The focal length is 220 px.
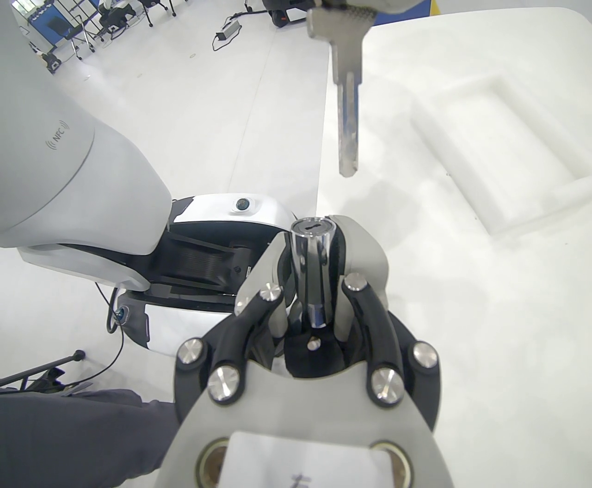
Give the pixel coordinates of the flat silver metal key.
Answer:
(346, 106)

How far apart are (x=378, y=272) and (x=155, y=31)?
4.56 metres

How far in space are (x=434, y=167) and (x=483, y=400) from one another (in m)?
0.31

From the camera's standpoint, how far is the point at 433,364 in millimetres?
64

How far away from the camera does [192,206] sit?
85.8cm

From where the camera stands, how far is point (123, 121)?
204.3 centimetres

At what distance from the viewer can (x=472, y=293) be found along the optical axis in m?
0.27

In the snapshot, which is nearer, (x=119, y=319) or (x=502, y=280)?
(x=502, y=280)

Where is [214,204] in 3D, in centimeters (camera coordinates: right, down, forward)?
(-33.1, -10.6, 83.0)

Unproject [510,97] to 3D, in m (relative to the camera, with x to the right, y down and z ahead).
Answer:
(0.332, -0.216, 0.334)

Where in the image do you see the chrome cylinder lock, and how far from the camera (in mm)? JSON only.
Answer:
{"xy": [310, 271], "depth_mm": 103}

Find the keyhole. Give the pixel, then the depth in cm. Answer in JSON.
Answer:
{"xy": [312, 226], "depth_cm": 11.0}

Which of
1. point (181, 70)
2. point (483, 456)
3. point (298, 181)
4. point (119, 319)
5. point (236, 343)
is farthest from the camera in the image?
point (181, 70)

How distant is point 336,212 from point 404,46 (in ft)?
1.43

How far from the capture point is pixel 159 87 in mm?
2114

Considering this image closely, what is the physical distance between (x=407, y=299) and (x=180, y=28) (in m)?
3.99

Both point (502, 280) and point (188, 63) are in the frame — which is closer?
point (502, 280)

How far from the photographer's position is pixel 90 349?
1.17 metres

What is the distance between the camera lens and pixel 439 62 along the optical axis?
430 mm

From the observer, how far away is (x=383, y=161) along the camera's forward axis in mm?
370
